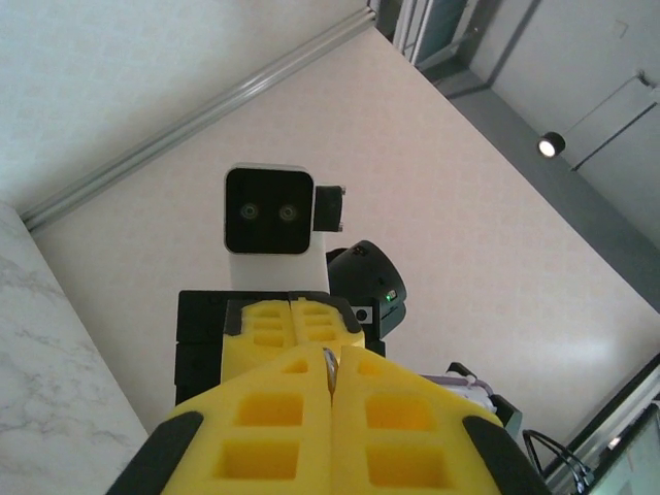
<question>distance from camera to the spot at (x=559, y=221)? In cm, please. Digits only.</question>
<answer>89.7</answer>
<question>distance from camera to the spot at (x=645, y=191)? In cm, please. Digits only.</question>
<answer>286.2</answer>
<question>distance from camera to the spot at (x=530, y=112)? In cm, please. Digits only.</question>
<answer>325.9</answer>
